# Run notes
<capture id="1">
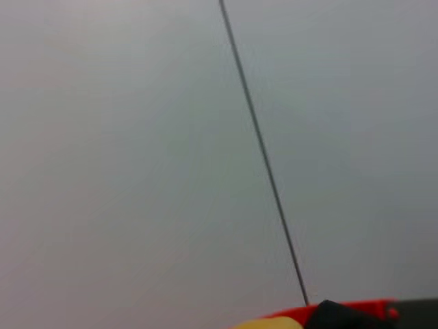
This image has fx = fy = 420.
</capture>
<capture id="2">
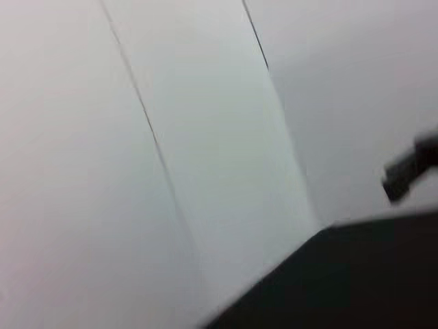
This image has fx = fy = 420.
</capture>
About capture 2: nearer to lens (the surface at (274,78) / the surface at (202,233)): The surface at (202,233).
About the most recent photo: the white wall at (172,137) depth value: 69.8 cm.
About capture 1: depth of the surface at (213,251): 51.0 cm.
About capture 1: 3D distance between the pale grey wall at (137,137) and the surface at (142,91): 6.4 cm.
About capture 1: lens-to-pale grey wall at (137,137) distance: 51.3 cm.
